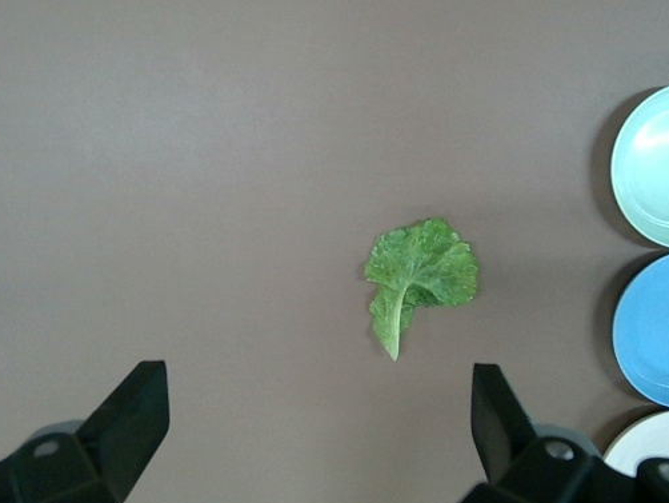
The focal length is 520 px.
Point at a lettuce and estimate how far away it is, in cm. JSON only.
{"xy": [417, 274], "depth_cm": 61.4}
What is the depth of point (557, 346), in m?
0.647
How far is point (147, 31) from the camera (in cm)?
60.4
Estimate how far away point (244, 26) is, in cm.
60.6
